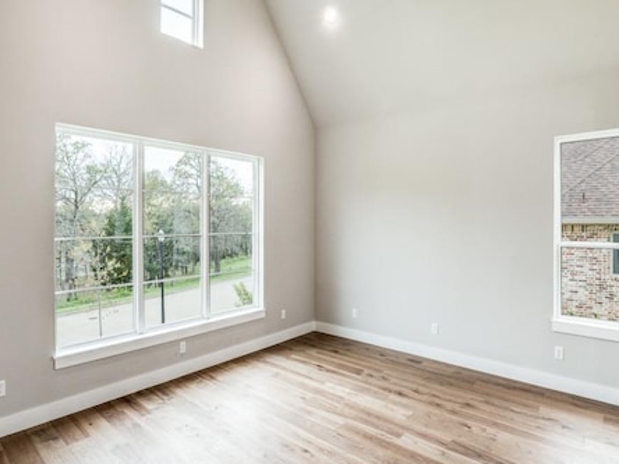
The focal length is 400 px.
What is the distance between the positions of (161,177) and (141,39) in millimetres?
1241

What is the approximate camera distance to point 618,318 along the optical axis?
368 centimetres

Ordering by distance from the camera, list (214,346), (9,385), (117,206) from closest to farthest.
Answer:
1. (9,385)
2. (117,206)
3. (214,346)

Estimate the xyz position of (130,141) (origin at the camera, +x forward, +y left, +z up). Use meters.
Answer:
(3.47, 1.64, 0.82)

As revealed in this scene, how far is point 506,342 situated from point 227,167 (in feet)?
11.3

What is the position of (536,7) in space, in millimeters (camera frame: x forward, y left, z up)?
(3473, -1844, 1852)

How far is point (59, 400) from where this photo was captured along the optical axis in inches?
116

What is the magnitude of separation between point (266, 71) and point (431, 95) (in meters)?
1.91

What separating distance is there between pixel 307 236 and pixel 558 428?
332cm

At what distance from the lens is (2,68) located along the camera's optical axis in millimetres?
2620

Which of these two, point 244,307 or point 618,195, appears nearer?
point 618,195

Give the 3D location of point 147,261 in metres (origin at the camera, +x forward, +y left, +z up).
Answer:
(3.62, 1.55, -0.28)

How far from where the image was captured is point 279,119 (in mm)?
4968

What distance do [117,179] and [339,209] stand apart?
2872 millimetres

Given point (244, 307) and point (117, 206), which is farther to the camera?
point (244, 307)

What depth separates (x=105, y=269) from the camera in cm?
331

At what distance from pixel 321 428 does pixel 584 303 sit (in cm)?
266

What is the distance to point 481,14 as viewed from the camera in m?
3.69

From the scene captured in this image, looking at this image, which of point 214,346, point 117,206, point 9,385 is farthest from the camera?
point 214,346

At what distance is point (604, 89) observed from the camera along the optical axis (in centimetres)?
366

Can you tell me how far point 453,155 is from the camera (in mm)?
4446

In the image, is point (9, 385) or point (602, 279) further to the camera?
point (602, 279)

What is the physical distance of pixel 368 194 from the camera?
509 centimetres
